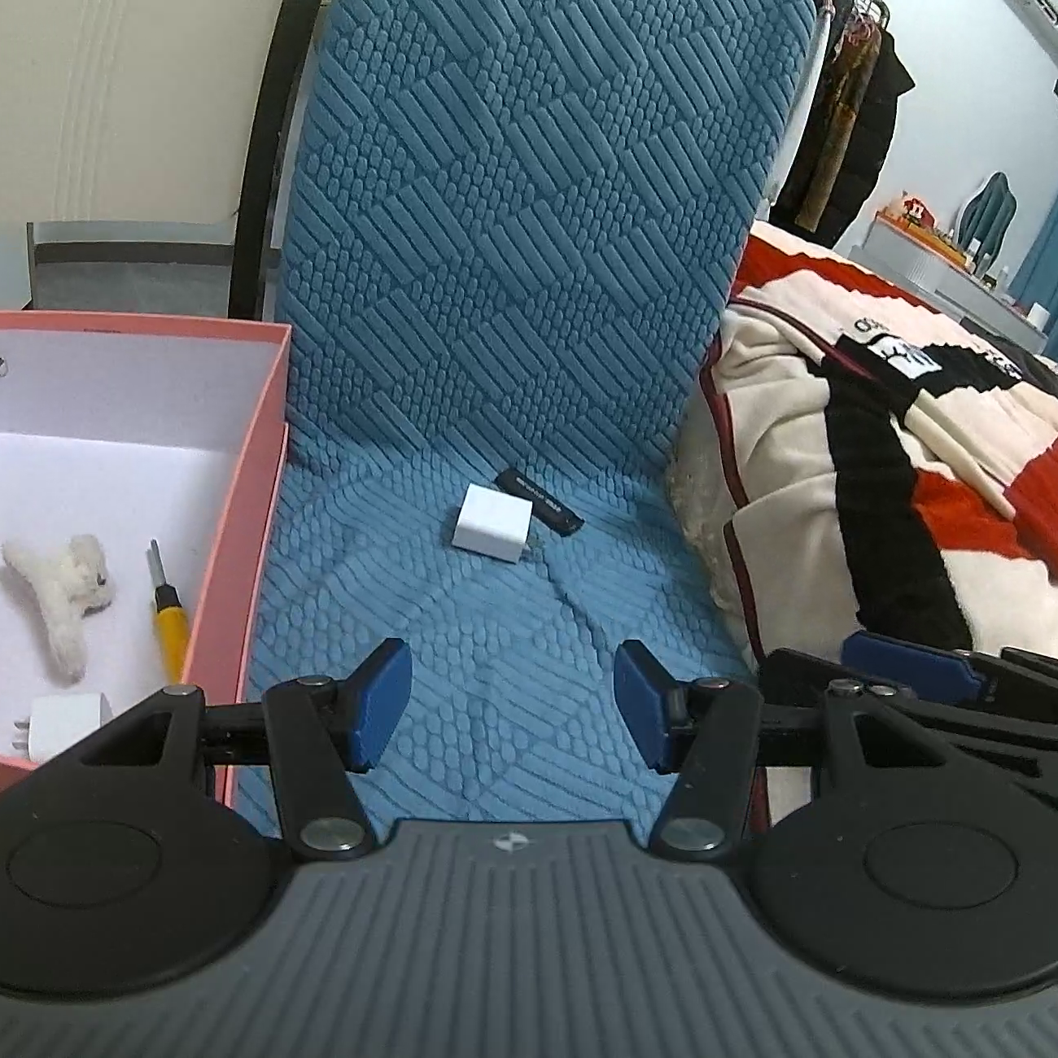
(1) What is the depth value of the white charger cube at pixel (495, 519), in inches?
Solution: Approx. 17.9 in.
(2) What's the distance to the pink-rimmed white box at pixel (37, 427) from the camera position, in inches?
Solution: Approx. 15.9 in.
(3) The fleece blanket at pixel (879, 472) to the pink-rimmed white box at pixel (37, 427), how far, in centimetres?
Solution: Approx. 67.3 cm.
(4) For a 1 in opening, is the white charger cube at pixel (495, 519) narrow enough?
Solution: No.
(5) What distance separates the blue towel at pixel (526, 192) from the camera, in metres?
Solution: Approx. 0.403 m.
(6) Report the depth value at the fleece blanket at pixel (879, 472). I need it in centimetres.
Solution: Approx. 38.2 cm.
